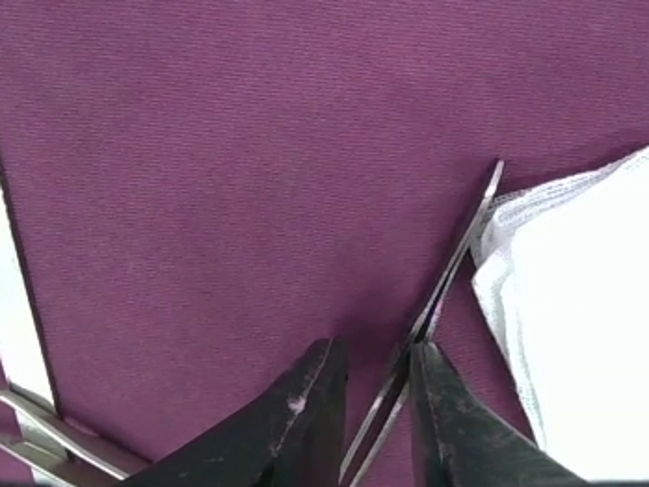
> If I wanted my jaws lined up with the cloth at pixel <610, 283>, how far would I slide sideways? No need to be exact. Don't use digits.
Right: four centimetres
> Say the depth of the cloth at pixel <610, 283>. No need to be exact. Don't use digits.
Fourteen centimetres
